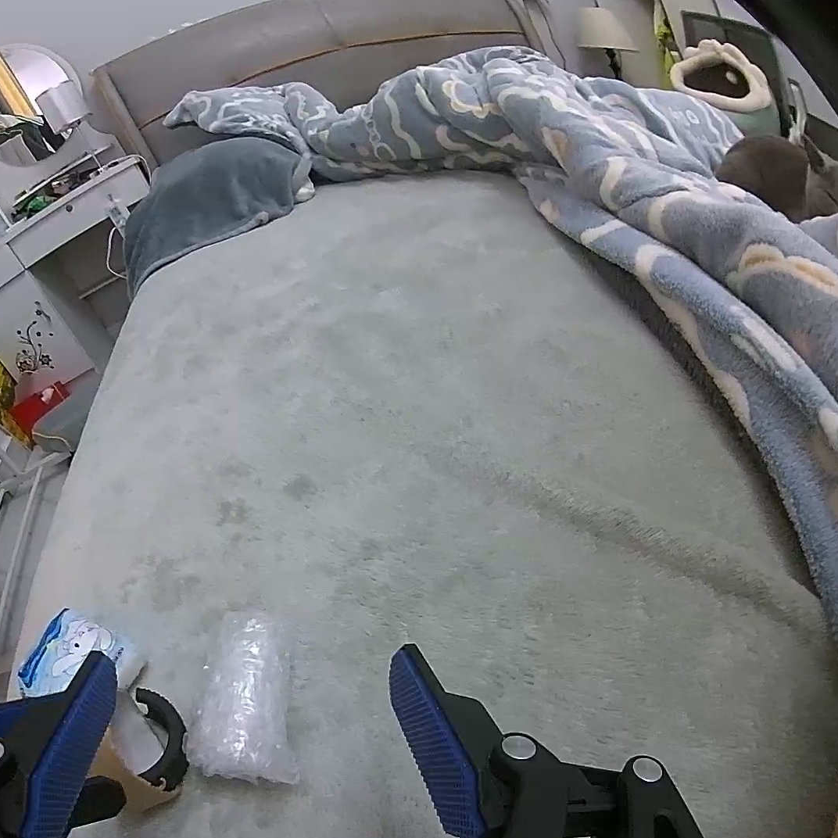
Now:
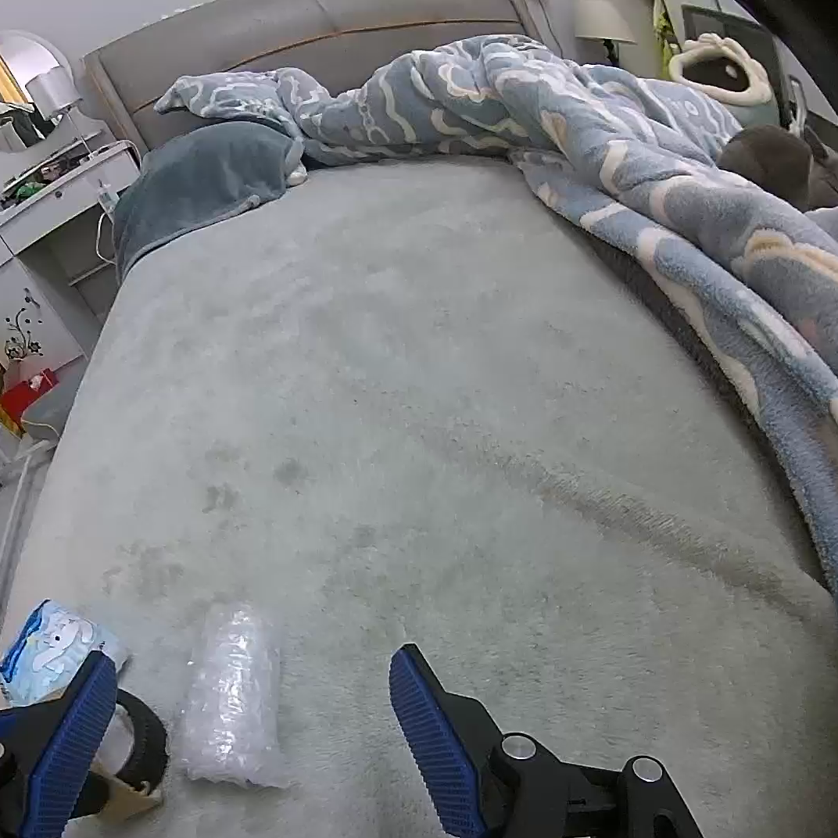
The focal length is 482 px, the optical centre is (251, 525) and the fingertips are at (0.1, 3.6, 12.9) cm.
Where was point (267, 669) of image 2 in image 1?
[278, 672]
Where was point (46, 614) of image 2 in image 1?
[65, 622]
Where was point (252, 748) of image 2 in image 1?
[264, 745]
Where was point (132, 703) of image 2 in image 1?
[157, 703]
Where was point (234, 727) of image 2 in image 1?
[247, 726]
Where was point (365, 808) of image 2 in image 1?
[369, 802]
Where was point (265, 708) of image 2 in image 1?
[275, 708]
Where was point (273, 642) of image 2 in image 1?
[284, 648]
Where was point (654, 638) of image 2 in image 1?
[643, 643]
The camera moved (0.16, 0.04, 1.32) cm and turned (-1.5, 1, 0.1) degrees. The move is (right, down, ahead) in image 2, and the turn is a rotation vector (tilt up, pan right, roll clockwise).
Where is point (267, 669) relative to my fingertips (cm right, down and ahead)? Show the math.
In image 1: (278, 672)
Lens distortion: too large to triangulate
Estimated depth ≈ 16.5 cm
Right of the camera ≈ 0.6 cm
Down from the camera ≈ 5.1 cm
From the fingertips = (right, down, depth) - fingertips = (0.6, 5.1, 16.5) - (0.1, 3.6, 12.9) = (0.5, 1.5, 3.6) cm
Would closing now pinch that exact spot? no
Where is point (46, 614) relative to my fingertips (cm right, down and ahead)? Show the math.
In image 1: (65, 622)
Lens distortion: too large to triangulate
Estimated depth ≈ 23.7 cm
Right of the camera ≈ -10.9 cm
Down from the camera ≈ 4.7 cm
From the fingertips = (right, down, depth) - fingertips = (-10.9, 4.7, 23.7) - (0.1, 3.6, 12.9) = (-11.0, 1.1, 10.8) cm
Would closing now pinch that exact spot? no
